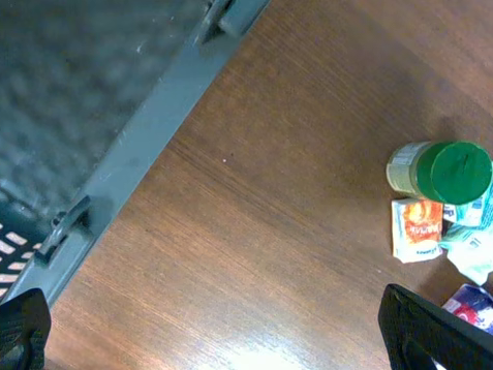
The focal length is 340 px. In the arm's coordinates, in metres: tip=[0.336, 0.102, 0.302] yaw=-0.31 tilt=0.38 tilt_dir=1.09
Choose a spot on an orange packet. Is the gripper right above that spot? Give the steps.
Orange packet: pixel (417, 213)
Going straight down, the gripper lands at: (198, 193)
Error right in the image ≈ 0.262 m
Error up in the image ≈ -0.020 m
Image right, in the arm's axes = (cos(yaw), sin(yaw)) = (cos(-0.31), sin(-0.31)) = (0.952, -0.305)
Image up, in the arm's axes = (-sin(yaw), cos(yaw)) = (0.305, 0.952)
Move = error right × image right + error up × image up = 0.262 × (0.952, -0.305) + (-0.020) × (0.305, 0.952) = (0.243, -0.099) m
Goal = tip + move = (0.336, 0.102) + (0.243, -0.099) = (0.579, 0.003) m
Distance to move = √(0.243² + (-0.099)²) = 0.262 m
Lined up (within 0.02 m)? 0.262 ≥ 0.02, so no
